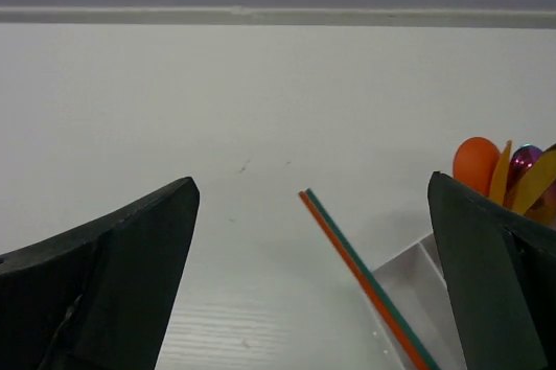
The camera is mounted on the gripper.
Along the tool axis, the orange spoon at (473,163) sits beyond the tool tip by 60 millimeters.
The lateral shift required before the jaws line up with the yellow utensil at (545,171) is 126 millimeters right.
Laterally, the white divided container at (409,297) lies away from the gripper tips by 73 millimeters right.
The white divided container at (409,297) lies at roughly 339 millimeters from the camera.
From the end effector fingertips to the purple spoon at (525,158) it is 161 millimeters.
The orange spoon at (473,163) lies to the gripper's right.
